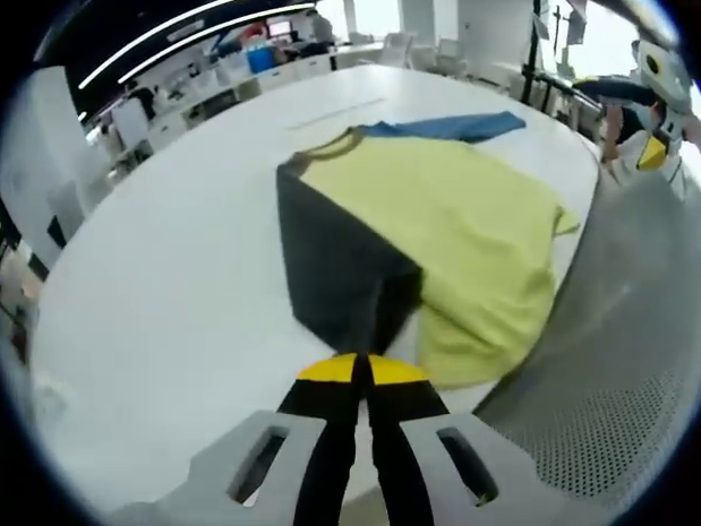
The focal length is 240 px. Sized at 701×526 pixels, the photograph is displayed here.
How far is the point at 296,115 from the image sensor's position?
53.8 cm

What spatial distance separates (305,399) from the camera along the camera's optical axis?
0.253 ft

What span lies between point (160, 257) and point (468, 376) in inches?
17.16

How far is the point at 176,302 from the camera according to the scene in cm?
24.5

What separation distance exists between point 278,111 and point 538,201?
70.0 cm

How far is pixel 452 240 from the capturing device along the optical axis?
239 millimetres

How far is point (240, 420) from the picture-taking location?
0.164 meters

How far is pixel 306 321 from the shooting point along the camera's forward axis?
0.208m

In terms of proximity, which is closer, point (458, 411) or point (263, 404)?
point (458, 411)

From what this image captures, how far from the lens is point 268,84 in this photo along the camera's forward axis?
1.720 metres

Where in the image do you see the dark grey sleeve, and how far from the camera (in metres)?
(348, 277), 0.216 metres

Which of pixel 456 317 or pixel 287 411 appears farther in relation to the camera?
pixel 456 317

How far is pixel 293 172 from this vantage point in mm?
355

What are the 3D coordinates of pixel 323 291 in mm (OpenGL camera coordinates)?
(-25, -26, -219)

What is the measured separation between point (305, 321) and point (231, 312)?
0.087 metres

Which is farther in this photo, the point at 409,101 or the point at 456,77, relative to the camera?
the point at 456,77

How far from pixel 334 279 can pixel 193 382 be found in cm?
18.7

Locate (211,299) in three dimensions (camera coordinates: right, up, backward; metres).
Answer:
(-0.160, -0.043, -0.242)
